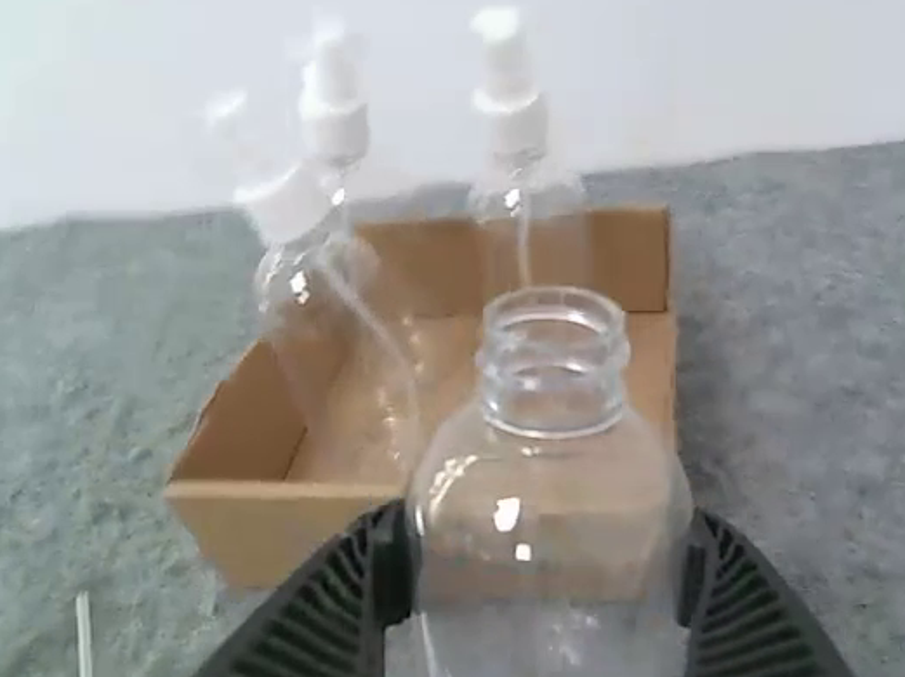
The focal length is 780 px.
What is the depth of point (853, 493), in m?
0.27
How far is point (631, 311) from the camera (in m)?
0.36
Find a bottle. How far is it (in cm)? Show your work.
Position in the image: (551, 506)
Opposite edges: (414, 534), (685, 534)
Span in pixels = 685 − 414 = 271 px
Actual span ≈ 4.1 cm
Depth = focal length × actual span ÷ span in pixels = 780 × 4.1 ÷ 271 = 11.8 cm
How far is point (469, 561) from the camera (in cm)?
11.7
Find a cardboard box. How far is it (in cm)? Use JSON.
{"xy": [257, 488], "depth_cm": 23.6}
